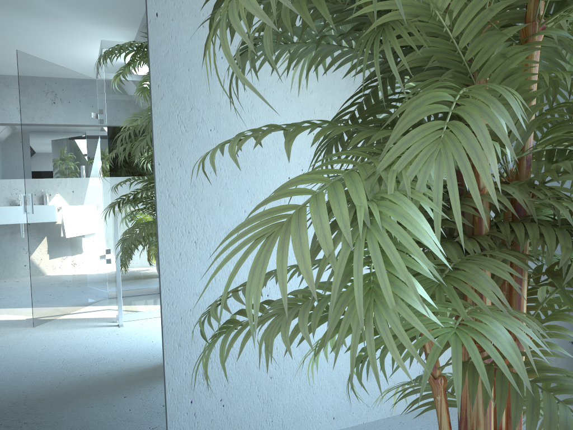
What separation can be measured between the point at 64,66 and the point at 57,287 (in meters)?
0.69

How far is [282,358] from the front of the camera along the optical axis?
1849 mm

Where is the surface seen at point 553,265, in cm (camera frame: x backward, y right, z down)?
(-80, 43, 8)

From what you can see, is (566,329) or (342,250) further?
(566,329)

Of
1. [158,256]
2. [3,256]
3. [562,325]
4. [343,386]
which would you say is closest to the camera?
[3,256]

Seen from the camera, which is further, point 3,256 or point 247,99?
point 247,99

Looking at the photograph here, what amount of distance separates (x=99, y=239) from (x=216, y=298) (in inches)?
17.2

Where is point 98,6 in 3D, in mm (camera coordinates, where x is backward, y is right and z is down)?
(-1580, -600, -664)

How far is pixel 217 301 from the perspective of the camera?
2.79 feet

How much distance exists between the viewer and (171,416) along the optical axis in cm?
169

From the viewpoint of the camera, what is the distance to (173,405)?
1693 millimetres

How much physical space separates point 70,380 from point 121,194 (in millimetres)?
613

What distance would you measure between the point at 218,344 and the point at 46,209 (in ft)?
2.38

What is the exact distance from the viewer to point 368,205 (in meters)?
0.56

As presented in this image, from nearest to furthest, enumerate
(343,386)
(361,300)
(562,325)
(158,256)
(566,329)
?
(361,300) → (566,329) → (158,256) → (343,386) → (562,325)

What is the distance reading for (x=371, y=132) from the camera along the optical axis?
705mm

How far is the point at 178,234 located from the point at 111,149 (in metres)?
0.35

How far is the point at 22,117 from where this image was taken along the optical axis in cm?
150

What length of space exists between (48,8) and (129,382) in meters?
1.22

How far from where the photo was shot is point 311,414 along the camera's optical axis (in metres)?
1.90

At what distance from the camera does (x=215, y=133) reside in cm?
173

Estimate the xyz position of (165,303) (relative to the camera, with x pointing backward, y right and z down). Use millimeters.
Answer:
(-1674, -407, 297)

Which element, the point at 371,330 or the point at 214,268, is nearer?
the point at 371,330
